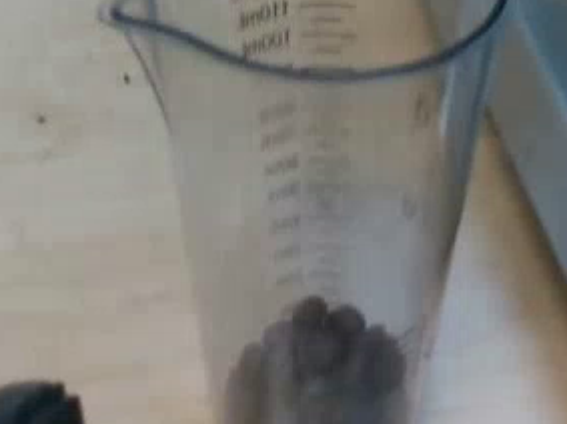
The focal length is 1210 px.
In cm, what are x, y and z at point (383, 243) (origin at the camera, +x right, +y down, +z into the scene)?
(1.5, 0.5, 18.2)

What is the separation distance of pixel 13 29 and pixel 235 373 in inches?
6.66

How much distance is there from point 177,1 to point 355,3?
3.3 cm

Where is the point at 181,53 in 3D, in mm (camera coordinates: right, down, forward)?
(-13, -21, 159)

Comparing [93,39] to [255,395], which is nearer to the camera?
[255,395]

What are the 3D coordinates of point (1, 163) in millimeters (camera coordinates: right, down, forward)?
(-69, -12, 310)

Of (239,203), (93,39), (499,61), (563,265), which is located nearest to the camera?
(239,203)

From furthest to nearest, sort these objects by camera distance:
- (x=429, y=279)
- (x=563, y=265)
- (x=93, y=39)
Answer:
(x=93, y=39)
(x=563, y=265)
(x=429, y=279)

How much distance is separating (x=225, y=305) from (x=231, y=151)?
40 millimetres

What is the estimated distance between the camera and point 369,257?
0.183 metres

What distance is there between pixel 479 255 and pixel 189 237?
0.111 metres

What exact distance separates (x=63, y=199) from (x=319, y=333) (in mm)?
121

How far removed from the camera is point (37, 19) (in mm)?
352

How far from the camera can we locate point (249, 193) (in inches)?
6.83

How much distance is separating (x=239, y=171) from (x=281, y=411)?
2.47 inches

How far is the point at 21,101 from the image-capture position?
1.073ft

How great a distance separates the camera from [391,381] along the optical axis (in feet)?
0.704

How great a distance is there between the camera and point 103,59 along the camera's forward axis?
1.113 ft

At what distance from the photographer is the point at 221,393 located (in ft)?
0.739

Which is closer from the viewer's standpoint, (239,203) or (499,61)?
(239,203)

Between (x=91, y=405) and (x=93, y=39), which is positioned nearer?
(x=91, y=405)

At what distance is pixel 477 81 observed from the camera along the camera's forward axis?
17.0cm

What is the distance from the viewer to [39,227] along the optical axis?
0.967 feet
